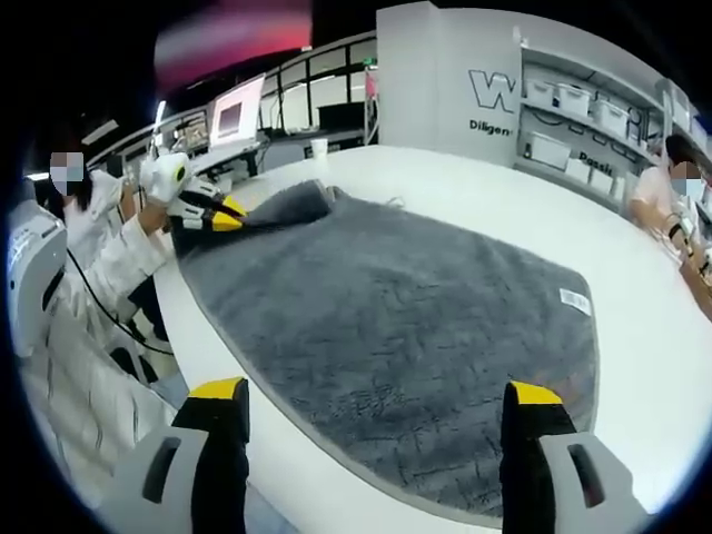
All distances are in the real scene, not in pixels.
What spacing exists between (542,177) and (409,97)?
5.793 ft

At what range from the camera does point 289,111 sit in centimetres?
404.1

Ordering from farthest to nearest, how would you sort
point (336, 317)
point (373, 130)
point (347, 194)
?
point (373, 130) → point (347, 194) → point (336, 317)

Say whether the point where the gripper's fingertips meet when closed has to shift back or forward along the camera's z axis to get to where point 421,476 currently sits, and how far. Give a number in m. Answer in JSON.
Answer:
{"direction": "back", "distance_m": 0.022}

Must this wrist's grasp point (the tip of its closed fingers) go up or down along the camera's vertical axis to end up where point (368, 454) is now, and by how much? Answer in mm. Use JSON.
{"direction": "down", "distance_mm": 59}

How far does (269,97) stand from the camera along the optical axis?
13.378ft

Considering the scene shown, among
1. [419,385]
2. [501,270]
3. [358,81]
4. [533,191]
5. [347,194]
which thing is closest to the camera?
[419,385]

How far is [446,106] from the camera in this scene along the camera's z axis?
6.788ft

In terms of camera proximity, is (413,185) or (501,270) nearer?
(501,270)

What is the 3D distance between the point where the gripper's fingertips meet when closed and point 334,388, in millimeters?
56

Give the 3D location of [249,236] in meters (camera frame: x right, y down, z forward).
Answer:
(-0.198, -0.069, 0.359)

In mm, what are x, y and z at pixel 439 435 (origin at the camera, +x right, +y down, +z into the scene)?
(49, 106, 127)

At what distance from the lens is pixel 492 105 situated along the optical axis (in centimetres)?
176.7

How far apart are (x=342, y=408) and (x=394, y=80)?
321.6 cm

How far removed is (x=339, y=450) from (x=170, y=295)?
31.1 cm

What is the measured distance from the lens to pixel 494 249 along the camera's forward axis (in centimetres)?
29.7

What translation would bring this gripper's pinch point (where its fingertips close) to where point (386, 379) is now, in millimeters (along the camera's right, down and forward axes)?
(3, 22, 38)

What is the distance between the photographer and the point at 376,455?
0.396 ft

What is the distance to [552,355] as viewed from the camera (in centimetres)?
16.1

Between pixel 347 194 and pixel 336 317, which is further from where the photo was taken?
pixel 347 194

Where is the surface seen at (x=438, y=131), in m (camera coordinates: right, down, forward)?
(0.843, -1.715, 2.309)

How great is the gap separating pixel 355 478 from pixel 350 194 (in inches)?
19.31

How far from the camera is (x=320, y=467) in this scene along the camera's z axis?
117 mm

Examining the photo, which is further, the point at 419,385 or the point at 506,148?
the point at 506,148

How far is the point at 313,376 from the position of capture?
0.556 ft

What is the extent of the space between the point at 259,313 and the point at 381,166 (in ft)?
2.108

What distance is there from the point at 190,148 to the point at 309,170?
4.254 m
